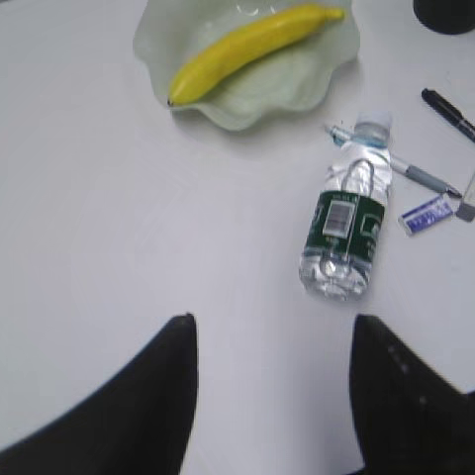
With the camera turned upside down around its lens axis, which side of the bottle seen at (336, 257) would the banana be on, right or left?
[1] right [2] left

[1]

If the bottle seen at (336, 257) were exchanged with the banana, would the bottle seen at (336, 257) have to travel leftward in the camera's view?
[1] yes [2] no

[1]

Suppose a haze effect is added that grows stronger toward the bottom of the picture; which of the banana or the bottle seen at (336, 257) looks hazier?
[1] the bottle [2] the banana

[1]

